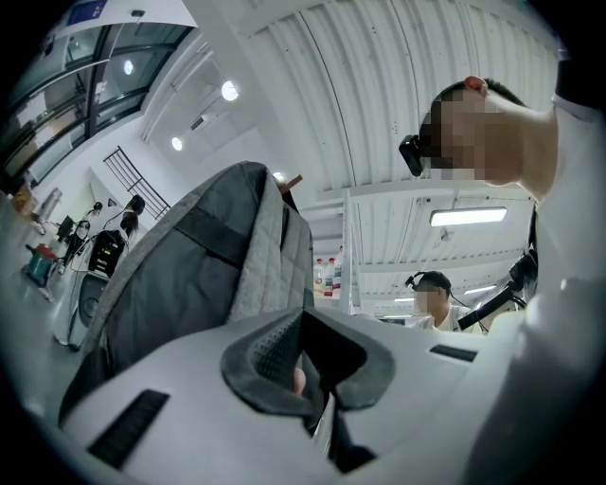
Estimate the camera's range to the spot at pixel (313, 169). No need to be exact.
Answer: 1.5m from the camera.
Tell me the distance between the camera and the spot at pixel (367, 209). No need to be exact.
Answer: Roughly 1.8m from the viewpoint.
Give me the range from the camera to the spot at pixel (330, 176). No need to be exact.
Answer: Roughly 1.5m.
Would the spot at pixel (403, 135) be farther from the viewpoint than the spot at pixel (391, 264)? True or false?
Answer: false
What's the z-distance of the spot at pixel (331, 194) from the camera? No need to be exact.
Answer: I'd say 1.6m.
